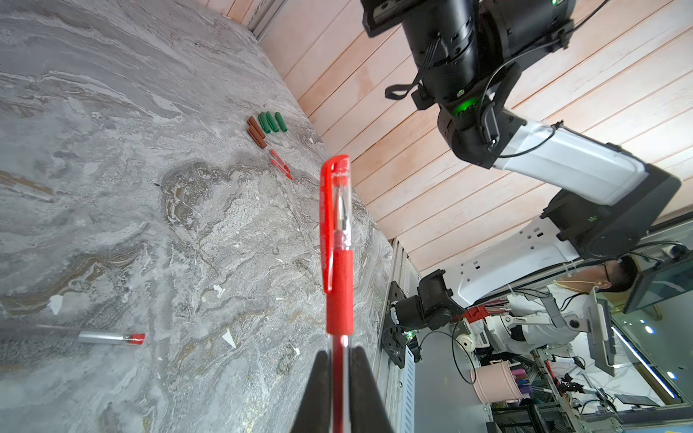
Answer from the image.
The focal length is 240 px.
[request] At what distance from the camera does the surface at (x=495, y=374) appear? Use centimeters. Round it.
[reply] approximately 72 centimeters
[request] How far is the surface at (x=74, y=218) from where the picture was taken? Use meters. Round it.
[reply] approximately 0.20 meters
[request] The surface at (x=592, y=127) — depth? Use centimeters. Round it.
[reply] approximately 59 centimeters
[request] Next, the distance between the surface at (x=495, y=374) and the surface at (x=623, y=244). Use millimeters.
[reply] approximately 573 millimeters
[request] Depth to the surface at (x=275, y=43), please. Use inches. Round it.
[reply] approximately 28 inches
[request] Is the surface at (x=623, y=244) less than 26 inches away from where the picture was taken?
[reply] yes
